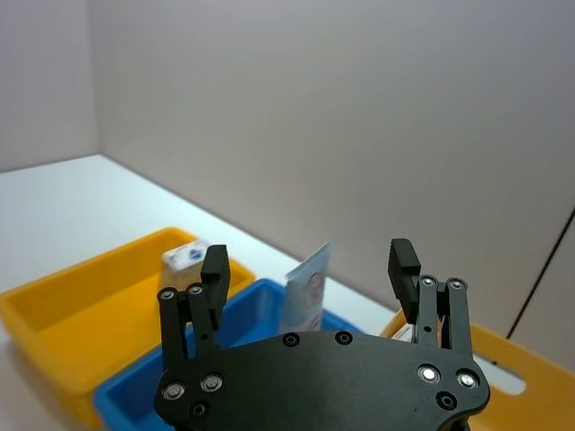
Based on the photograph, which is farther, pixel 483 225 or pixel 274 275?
pixel 274 275

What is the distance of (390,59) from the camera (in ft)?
1.409

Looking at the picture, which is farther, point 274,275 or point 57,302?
point 274,275

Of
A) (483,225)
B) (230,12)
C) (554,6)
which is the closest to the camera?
(554,6)

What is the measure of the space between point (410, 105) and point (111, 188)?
60.9 centimetres

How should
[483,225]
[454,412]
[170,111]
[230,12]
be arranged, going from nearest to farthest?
[454,412] < [483,225] < [230,12] < [170,111]

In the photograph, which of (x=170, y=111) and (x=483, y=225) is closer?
(x=483, y=225)

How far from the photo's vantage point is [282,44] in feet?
1.679

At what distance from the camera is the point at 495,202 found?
0.399 metres

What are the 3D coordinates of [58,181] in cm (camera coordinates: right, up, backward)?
(-46.1, 6.8, -76.3)

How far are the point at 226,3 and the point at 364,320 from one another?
1.648 feet

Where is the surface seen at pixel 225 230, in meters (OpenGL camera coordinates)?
(-0.113, -0.028, -0.693)

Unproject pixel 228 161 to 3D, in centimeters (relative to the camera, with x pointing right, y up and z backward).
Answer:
(-10.1, 9.4, -65.6)

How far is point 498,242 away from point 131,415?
16.24 inches

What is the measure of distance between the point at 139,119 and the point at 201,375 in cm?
75.9

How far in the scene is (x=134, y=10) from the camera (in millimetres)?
678

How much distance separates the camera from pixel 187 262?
0.435 meters

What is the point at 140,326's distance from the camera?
0.471m

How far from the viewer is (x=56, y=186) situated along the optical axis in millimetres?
747

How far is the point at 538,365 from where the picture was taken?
33.3cm

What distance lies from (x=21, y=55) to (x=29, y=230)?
0.365 meters

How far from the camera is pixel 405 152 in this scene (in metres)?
0.447

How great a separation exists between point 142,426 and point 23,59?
2.389ft
